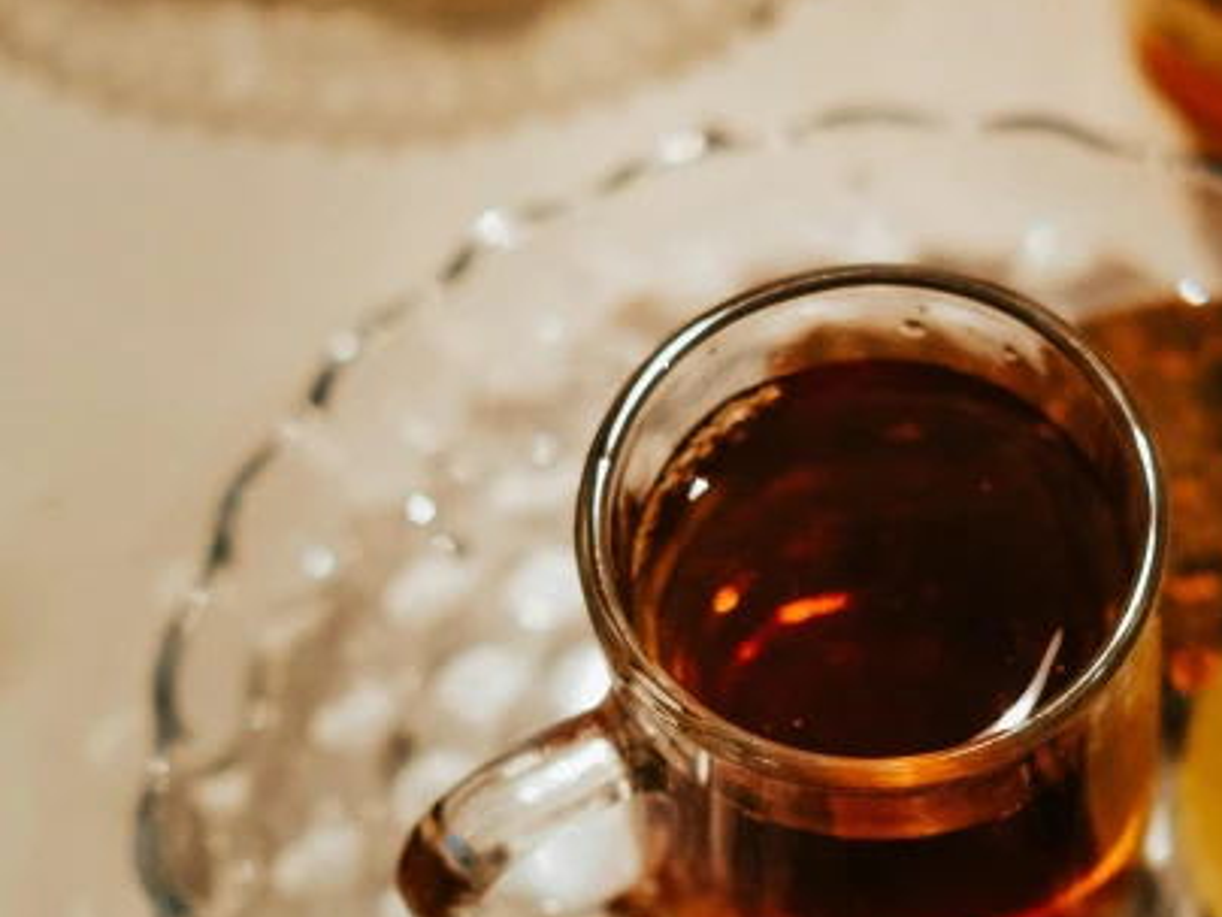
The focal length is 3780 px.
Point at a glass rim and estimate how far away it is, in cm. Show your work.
Position in the image: (824, 761)
Endpoints: (582, 579), (1163, 525)
Span in pixels = sqrt((1163 - 582)**2 + (579 - 525)**2) = 584 px
True span ~ 5.8 cm
Distance from the camera = focal length * true span / span in pixels = 3780 * 5.8 / 584 = 37.5 cm
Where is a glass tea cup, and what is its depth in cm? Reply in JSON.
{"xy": [848, 682], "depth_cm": 40.8}
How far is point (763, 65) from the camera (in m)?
0.519
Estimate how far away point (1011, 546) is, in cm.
41.5
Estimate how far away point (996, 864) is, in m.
0.391
